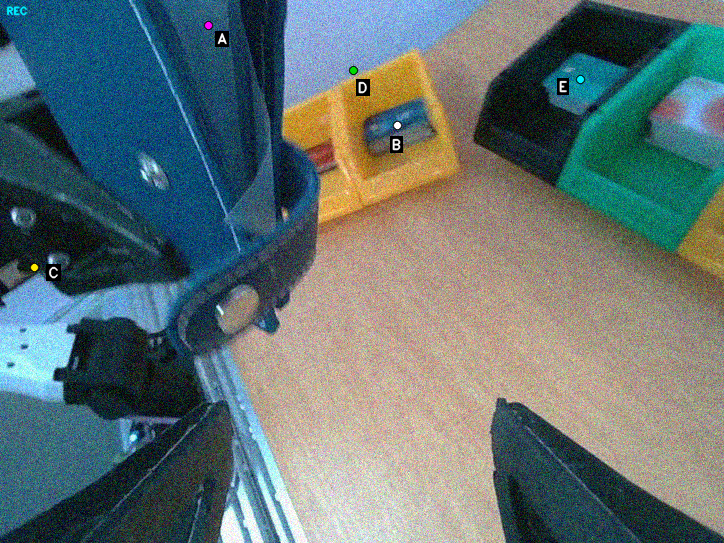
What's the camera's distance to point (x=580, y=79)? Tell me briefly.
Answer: Roughly 48.4cm from the viewpoint.
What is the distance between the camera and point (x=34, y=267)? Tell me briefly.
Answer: 17.9cm from the camera.
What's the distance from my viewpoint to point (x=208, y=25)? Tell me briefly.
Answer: Close to 7.5cm.
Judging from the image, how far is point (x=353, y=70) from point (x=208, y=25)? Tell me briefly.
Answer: ~70.3cm
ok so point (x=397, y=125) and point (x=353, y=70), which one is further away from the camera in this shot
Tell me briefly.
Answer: Point (x=353, y=70) is the farther one.
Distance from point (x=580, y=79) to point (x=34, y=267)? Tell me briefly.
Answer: Somewhere around 52.7cm.
